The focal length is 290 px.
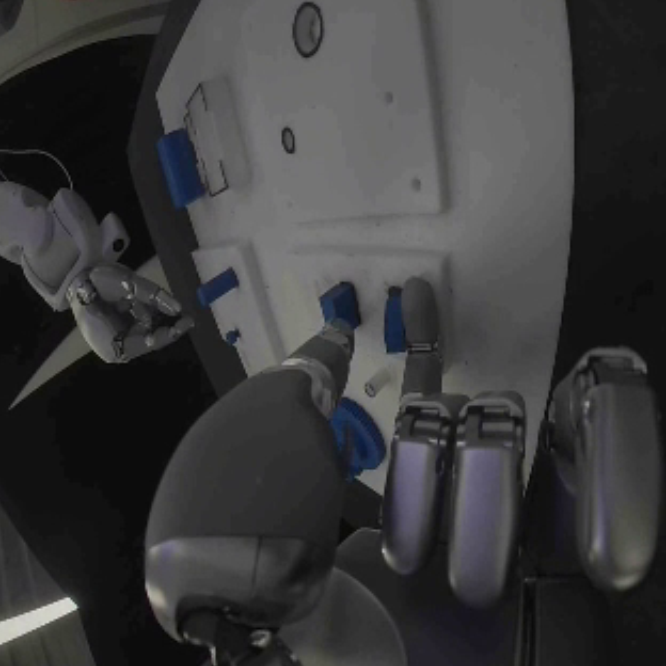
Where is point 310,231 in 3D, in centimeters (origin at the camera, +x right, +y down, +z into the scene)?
(-1.5, -5.1, 18.2)

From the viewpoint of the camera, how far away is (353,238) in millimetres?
158

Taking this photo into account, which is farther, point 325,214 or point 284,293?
point 284,293

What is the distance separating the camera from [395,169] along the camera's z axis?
114 mm

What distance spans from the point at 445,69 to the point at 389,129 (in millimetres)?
29

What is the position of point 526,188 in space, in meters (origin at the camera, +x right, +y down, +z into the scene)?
(0.067, -0.043, 0.085)

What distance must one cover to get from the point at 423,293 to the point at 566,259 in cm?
6.0

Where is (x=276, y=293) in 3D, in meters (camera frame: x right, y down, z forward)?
(-0.048, -0.027, 0.246)

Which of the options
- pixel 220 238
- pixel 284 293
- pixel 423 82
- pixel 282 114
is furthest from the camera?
pixel 220 238

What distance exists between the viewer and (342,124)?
0.404 ft

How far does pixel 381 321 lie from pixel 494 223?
2.91 inches

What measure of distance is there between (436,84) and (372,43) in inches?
1.15

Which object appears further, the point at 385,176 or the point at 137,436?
the point at 137,436

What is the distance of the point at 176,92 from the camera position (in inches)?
9.58

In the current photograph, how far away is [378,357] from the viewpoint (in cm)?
18.4

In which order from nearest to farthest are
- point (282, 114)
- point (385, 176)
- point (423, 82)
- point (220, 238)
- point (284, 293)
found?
1. point (423, 82)
2. point (385, 176)
3. point (282, 114)
4. point (284, 293)
5. point (220, 238)

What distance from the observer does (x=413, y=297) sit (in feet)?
0.401

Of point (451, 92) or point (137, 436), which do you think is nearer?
point (451, 92)

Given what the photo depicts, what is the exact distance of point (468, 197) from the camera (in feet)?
0.340

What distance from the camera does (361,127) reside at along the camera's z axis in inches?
4.58

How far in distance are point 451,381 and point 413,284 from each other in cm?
5.4

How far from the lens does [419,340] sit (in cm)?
12.4

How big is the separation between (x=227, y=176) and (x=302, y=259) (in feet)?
0.254
